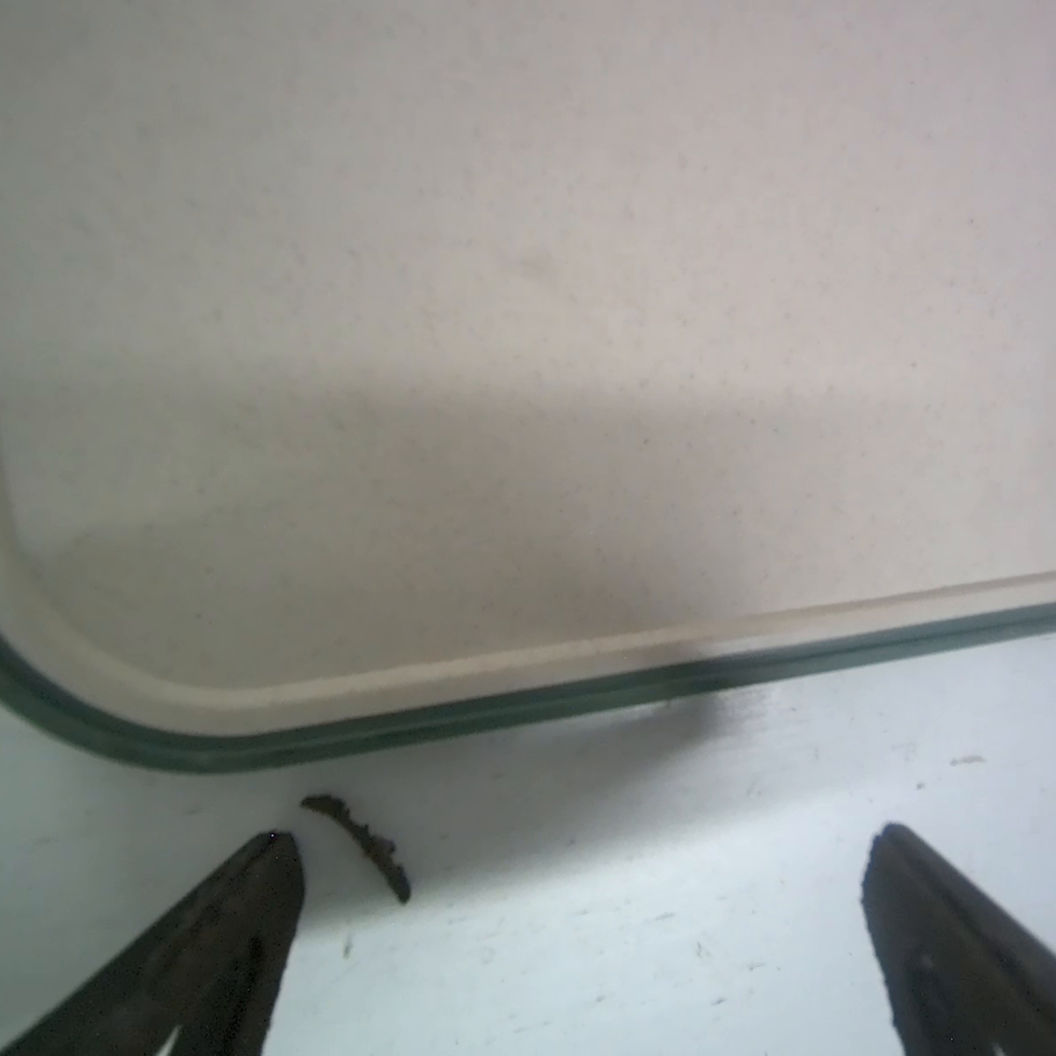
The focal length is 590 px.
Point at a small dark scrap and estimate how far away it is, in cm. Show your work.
Location: (379, 848)
Opposite edges: (317, 794), (410, 885)
Apparent span = sqrt((410 - 317)^2 + (885 - 794)^2) = 130 px
Actual span: about 2.3 cm
Distance from the camera = focal length * actual span / apparent span = 590 * 2.3 / 130 = 10.4 cm
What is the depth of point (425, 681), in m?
0.10
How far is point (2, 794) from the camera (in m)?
0.08
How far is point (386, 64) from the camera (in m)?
0.08
